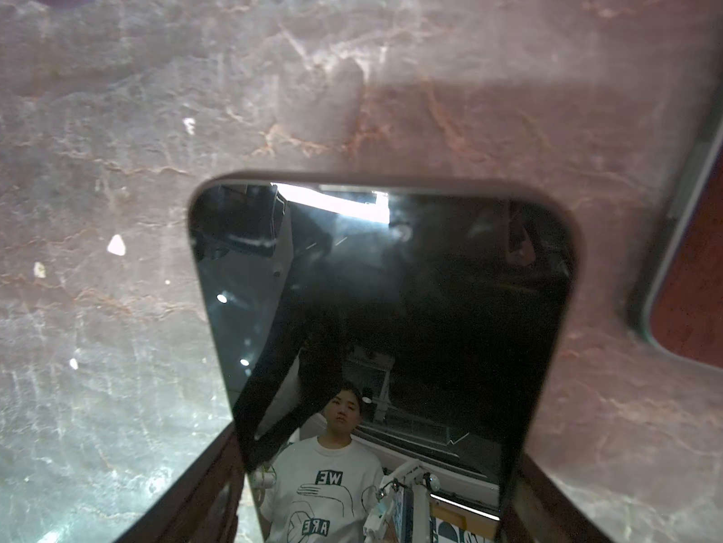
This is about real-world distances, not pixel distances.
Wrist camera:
the point at 291,376–the point at 496,42 distance:
10.2 centimetres.
distance from camera to the point at 674,383:
9.2 centimetres.
distance from camera to the point at 291,376:
7.2 centimetres.
farther from camera (the point at 475,432 vs the point at 614,216):
The point at 614,216.
